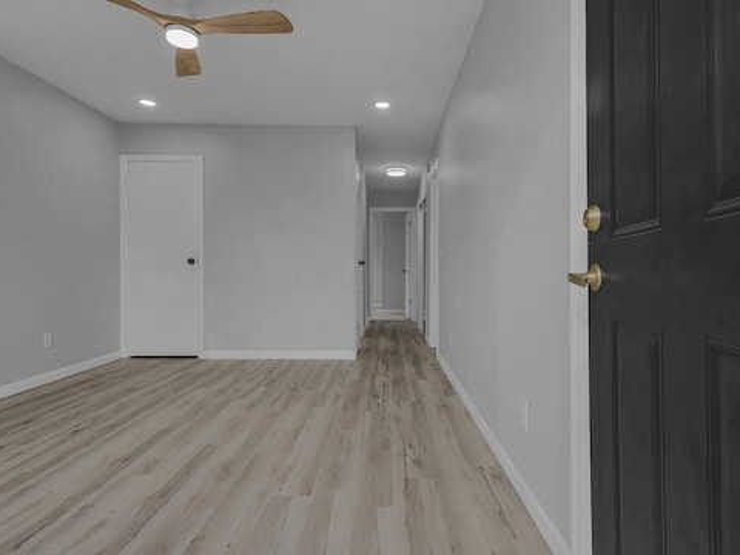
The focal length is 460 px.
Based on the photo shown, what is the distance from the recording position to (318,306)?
4.90 metres

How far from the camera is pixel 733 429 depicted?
22.0 inches

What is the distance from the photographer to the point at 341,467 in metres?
2.09

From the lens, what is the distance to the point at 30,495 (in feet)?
6.17

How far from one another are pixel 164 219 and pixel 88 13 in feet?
7.72

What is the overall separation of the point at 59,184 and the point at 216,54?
73.7 inches

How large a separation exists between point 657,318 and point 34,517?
210 centimetres

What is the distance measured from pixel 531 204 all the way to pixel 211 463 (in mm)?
1816

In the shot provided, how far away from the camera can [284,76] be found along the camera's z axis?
369 centimetres

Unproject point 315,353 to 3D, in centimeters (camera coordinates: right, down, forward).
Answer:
(-57, 81, 488)

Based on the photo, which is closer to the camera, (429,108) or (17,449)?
(17,449)

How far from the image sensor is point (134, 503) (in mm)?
1801

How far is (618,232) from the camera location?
861 mm

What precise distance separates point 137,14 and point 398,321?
249 inches

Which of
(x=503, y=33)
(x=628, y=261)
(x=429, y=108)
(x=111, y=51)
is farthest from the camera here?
(x=429, y=108)

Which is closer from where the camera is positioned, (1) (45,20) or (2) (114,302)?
(1) (45,20)

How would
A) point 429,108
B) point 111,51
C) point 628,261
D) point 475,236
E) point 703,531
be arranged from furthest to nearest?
point 429,108 → point 111,51 → point 475,236 → point 628,261 → point 703,531

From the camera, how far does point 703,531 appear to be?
61cm

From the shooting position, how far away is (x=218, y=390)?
3546mm

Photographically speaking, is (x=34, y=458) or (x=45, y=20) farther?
(x=45, y=20)

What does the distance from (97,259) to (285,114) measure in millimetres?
2304

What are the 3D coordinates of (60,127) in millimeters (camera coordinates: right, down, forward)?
(-2645, -1290, 4066)

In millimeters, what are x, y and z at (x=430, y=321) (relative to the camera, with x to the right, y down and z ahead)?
(757, 541, 5608)
